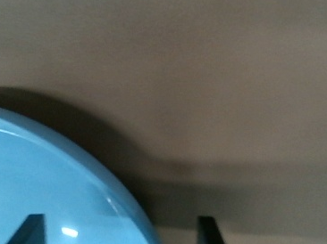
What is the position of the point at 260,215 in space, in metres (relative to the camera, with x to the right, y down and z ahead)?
(0.046, 0.045, 0.169)

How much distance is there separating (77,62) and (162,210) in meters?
0.087

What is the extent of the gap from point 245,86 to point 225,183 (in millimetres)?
50

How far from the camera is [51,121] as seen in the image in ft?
0.552

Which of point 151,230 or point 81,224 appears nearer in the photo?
point 151,230

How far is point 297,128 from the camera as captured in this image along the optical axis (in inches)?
5.59

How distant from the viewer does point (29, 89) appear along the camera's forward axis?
0.161 meters

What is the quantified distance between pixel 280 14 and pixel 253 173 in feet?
0.231

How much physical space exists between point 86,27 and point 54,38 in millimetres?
17

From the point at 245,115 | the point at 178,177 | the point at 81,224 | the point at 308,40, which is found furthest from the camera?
the point at 81,224

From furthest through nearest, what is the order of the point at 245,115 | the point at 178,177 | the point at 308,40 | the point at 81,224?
the point at 81,224 > the point at 178,177 > the point at 245,115 > the point at 308,40

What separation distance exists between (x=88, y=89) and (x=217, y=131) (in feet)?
0.196

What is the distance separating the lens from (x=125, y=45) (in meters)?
0.139

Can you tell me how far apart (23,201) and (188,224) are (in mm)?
93

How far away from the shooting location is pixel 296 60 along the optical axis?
12.8 centimetres

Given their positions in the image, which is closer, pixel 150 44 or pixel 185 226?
pixel 150 44

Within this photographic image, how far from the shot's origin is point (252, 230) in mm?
174

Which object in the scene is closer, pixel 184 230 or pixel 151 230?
pixel 151 230

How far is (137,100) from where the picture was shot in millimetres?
151

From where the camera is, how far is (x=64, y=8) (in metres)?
0.137

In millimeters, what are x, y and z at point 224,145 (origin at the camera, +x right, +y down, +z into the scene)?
(26, 10, 153)

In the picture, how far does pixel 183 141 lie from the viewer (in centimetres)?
15.7

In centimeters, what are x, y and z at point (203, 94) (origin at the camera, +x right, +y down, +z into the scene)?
(1.6, -1.1, 14.3)
